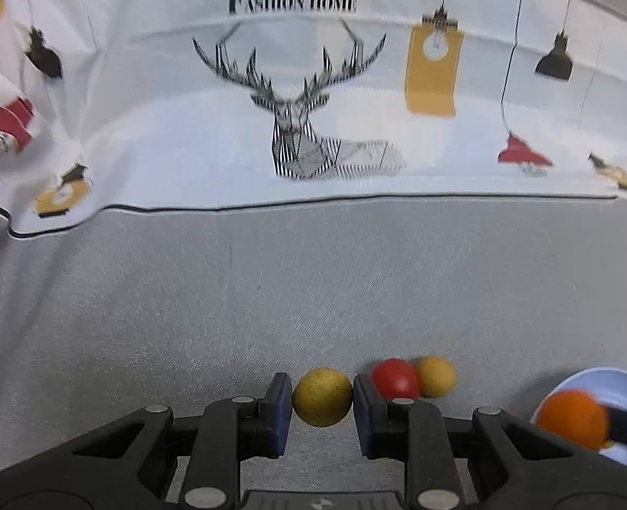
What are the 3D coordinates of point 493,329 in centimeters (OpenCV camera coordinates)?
(13.3, 5.3, 26.8)

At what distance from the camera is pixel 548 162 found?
39.4 centimetres

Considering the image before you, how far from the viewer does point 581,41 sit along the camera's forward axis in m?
0.358

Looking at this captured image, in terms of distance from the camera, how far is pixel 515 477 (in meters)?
0.058

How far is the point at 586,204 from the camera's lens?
0.357 metres

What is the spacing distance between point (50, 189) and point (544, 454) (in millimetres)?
409

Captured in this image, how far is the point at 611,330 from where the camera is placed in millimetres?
271

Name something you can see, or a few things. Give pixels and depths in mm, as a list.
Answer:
- yellow-green round fruit (322, 396): 136 mm
- grey cloth (281, 293): 271 mm
- yellow fruit (436, 375): 229 mm
- red fruit (395, 378): 223 mm

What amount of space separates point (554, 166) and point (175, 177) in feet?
1.321

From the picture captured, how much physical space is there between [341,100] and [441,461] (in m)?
0.383

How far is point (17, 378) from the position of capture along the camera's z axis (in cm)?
20.7

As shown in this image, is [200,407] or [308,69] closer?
[200,407]

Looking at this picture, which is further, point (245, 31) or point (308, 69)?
point (308, 69)

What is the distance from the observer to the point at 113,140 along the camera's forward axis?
0.352m

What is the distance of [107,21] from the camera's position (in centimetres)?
29.4

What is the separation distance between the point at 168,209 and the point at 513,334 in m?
0.284

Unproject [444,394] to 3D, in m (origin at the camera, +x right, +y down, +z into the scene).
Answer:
(0.082, 0.087, 0.230)

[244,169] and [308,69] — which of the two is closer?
[244,169]
